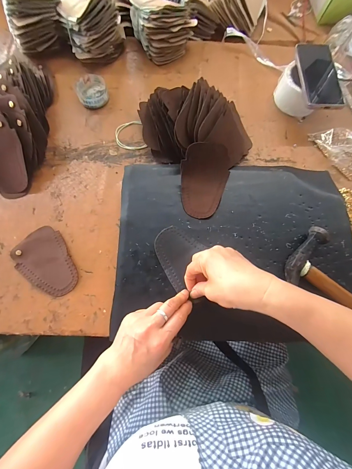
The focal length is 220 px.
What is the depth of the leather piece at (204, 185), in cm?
38.7
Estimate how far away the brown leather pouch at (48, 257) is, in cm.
38.1
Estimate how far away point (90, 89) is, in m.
0.467
